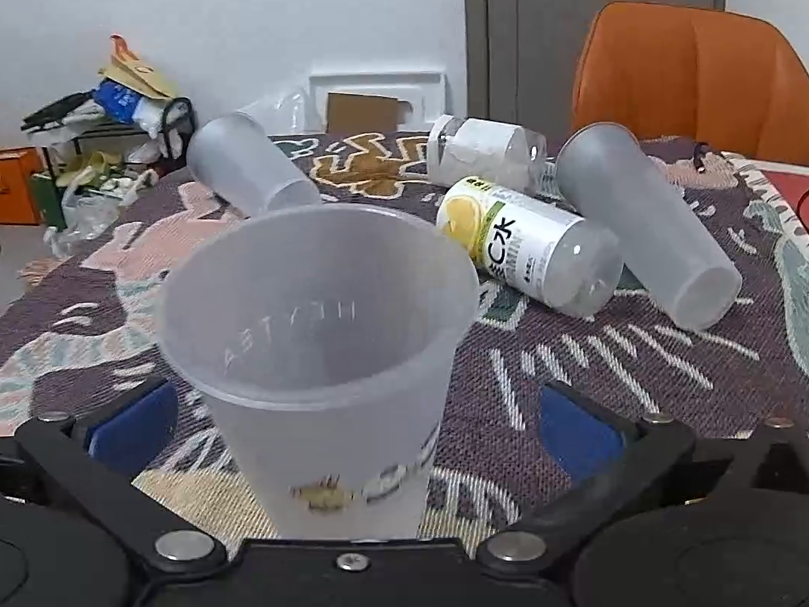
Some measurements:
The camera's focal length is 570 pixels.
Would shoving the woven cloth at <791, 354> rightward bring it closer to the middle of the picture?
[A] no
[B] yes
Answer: A
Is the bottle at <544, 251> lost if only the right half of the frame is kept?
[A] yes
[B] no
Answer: B
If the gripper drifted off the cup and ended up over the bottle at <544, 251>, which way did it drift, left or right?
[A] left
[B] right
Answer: B
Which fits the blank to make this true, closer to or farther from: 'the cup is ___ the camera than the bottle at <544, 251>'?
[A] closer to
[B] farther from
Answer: A
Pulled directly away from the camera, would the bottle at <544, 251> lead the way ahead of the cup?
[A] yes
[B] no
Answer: A
